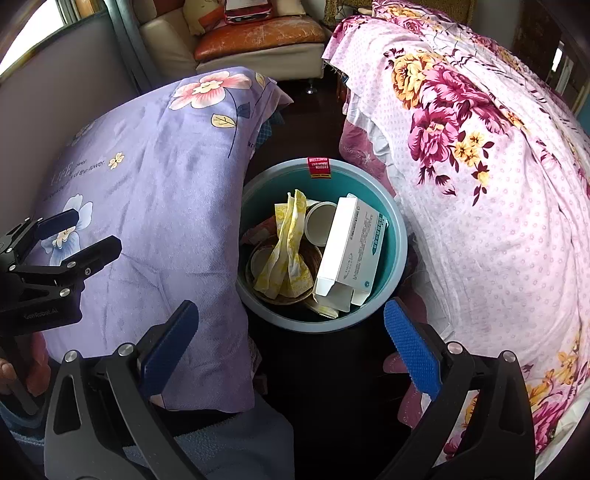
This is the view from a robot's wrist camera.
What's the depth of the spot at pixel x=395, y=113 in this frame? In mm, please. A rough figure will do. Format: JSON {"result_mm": 353}
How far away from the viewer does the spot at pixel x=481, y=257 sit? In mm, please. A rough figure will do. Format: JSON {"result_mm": 205}
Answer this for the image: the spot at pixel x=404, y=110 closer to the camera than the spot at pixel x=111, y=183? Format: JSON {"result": false}
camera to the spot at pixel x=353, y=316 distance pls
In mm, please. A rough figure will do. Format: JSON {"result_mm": 229}
